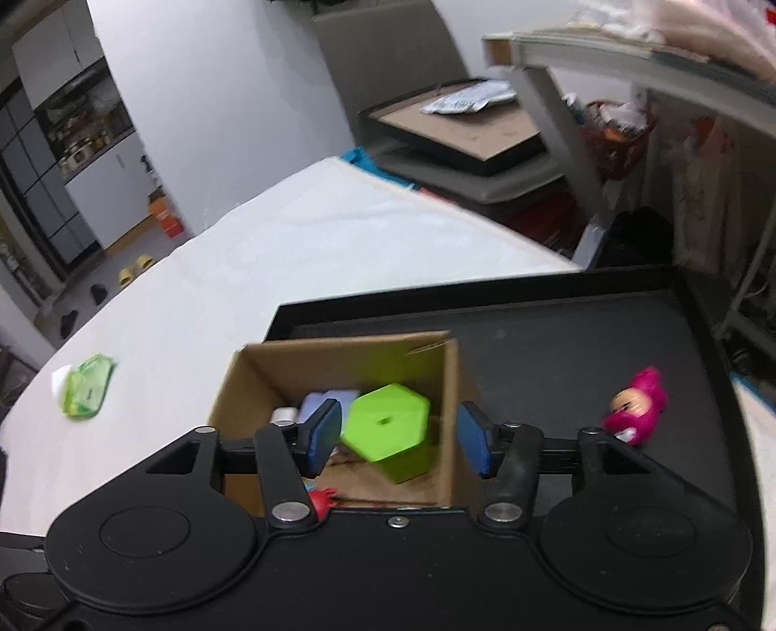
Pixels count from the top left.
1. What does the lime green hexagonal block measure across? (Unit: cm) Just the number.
6.1
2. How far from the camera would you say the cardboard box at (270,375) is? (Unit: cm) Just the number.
25.3
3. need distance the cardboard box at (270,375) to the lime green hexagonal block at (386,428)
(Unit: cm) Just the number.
9.9
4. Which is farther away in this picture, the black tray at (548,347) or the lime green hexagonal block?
black tray
